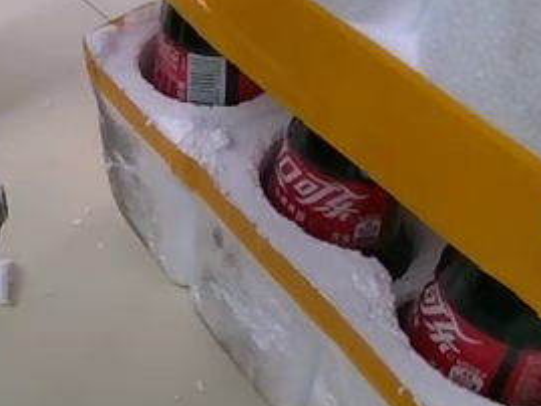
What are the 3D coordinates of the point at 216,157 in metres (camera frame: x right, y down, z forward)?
(-0.021, -0.017, 0.298)

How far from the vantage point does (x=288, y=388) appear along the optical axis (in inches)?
12.41

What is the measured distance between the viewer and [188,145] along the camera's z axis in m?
0.298

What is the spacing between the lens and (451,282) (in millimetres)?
253

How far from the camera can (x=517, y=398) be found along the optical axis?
253 millimetres

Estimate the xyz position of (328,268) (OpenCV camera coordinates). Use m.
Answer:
(0.019, 0.022, 0.270)

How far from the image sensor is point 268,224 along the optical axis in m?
0.280

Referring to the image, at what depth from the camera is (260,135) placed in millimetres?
315

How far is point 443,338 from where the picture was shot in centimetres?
25.4

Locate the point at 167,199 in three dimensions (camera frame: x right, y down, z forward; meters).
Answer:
(-0.043, -0.001, 0.330)

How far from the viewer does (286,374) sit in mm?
310

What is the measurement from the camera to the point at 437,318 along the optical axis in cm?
25.5
